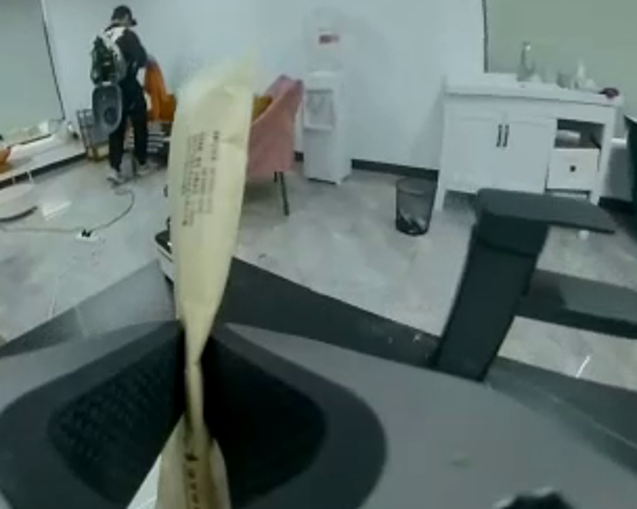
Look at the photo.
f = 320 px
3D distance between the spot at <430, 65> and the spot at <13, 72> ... 4.51 meters
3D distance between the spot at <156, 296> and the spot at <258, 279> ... 0.14 meters
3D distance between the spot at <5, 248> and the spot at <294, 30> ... 3.02 meters
